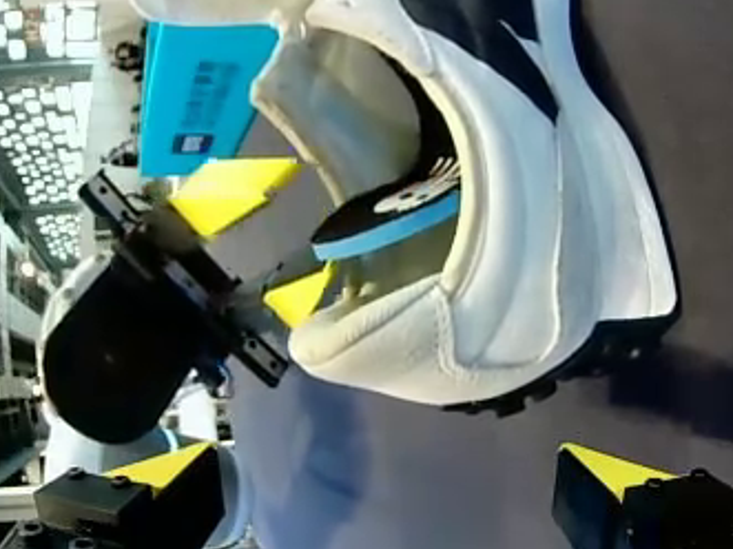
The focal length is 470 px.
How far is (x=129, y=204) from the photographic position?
0.639 ft

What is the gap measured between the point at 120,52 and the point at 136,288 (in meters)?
7.12

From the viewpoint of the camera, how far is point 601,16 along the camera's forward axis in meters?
0.15

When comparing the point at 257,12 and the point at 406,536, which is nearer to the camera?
the point at 257,12

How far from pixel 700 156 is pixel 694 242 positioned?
3.1 centimetres

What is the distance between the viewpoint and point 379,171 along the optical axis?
178 mm

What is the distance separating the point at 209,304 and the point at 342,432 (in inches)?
9.04

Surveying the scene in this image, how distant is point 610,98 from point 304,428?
426 millimetres

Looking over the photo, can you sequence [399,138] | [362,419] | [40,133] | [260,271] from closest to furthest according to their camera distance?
1. [399,138]
2. [362,419]
3. [260,271]
4. [40,133]

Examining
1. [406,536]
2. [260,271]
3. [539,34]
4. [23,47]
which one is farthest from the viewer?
[23,47]

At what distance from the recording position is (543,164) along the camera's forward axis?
0.12 m

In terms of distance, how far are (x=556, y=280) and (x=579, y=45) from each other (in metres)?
0.12

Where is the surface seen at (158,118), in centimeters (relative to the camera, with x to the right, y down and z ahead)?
(-26.0, -19.4, 51.7)

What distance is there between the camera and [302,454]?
491 millimetres

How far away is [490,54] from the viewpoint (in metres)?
0.13

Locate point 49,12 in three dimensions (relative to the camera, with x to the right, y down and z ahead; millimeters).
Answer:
(-4236, -3470, 4376)

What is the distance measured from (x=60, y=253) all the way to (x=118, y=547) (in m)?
8.33

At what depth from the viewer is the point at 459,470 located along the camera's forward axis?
0.26 meters

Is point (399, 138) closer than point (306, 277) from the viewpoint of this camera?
No

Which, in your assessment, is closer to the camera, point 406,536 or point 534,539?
point 534,539

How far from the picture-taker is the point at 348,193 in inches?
6.79

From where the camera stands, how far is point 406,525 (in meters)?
0.31

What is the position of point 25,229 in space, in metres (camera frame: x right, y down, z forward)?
(-5.761, -0.786, 6.298)
